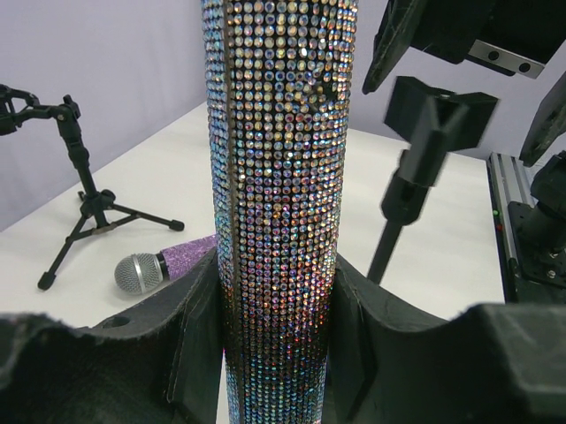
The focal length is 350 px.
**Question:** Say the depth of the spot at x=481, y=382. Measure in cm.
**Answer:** Close to 3.1 cm.

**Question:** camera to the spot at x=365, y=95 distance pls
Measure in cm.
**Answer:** The depth is 82.3 cm.

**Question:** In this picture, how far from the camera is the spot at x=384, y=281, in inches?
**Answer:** The camera is 18.9 in from the spot at x=384, y=281.

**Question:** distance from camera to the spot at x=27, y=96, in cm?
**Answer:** I'd say 40.7 cm.

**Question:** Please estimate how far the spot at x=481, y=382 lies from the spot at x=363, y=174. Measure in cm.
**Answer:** Somewhere around 68.3 cm.

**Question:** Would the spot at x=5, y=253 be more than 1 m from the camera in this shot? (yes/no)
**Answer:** no

